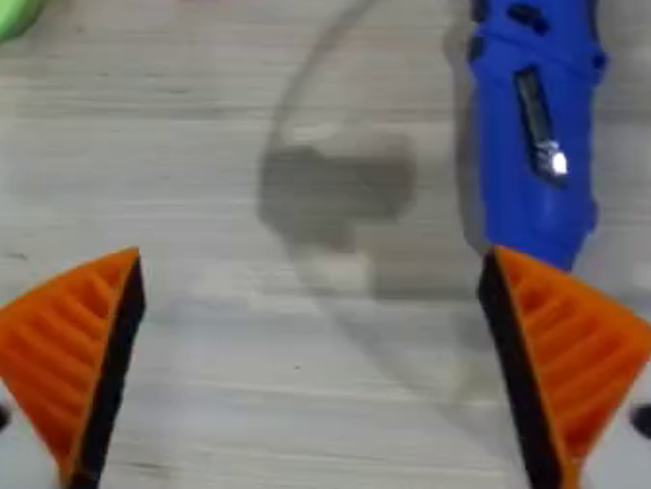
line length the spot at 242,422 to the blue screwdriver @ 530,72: 236 millimetres
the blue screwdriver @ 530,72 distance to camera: 282 millimetres
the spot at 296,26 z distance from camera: 328 millimetres
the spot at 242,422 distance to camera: 391 millimetres
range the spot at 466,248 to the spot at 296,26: 134 millimetres
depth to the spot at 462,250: 349 millimetres
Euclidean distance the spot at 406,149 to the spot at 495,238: 63 millimetres
